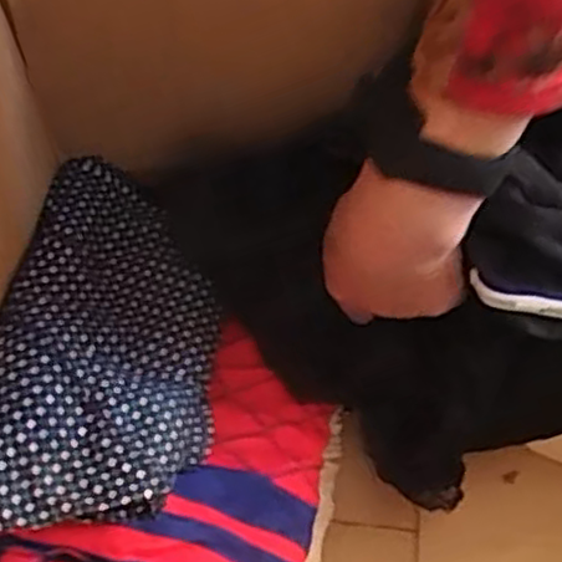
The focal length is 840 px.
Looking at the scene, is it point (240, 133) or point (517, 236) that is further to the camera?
point (240, 133)

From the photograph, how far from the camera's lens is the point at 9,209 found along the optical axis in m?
0.463

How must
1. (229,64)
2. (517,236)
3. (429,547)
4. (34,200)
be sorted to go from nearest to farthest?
1. (517,236)
2. (229,64)
3. (34,200)
4. (429,547)

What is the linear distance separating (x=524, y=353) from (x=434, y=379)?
0.055 m

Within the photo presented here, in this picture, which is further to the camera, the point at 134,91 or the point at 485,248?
the point at 134,91

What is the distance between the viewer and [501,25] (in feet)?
0.999

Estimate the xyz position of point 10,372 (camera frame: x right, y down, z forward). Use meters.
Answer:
(-0.140, 0.047, 0.425)

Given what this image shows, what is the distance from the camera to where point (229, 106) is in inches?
18.75

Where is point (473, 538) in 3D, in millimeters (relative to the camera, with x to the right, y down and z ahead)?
(132, 177, 571)

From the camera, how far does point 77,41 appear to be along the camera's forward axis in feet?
1.440

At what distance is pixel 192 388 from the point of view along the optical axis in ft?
1.554

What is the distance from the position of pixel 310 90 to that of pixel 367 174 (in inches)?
3.97

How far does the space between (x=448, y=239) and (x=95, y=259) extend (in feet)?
0.722

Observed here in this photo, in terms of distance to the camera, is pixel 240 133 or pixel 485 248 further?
pixel 240 133

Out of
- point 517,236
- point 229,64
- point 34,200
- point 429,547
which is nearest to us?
point 517,236

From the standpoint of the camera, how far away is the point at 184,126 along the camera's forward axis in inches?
19.35

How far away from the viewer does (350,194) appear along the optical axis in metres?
0.387

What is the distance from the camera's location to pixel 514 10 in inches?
11.81

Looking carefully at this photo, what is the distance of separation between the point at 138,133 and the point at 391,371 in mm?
206

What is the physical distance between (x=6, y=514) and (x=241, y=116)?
24.9 cm

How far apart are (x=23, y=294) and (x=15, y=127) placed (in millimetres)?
91

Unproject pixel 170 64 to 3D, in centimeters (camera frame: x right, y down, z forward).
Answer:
(-5.9, -11.7, 45.4)

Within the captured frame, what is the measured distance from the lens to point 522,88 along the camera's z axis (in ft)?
1.062
